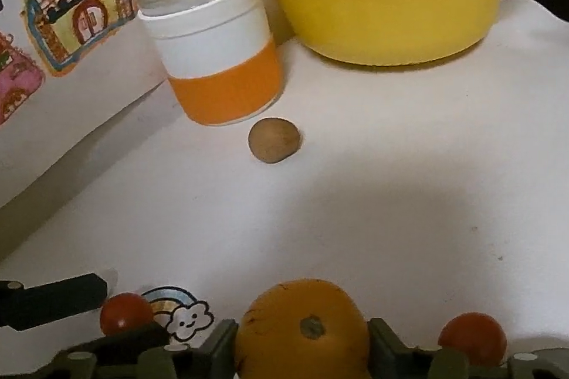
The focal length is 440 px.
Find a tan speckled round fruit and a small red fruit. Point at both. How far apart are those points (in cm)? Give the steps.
Tan speckled round fruit: pixel (275, 139), depth ≈ 24.7 cm
Small red fruit: pixel (125, 311), depth ≈ 18.0 cm
Difference in the image plane ≈ 10.7 cm
Depth difference = 24.7 − 18.0 = 6.7 cm
Total distance = √(difference in the image plane² + depth difference²) = √(10.7² + 6.7²) = 12.6 cm
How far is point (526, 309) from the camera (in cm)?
16.2
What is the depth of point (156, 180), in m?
0.27
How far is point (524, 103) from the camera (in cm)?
25.1
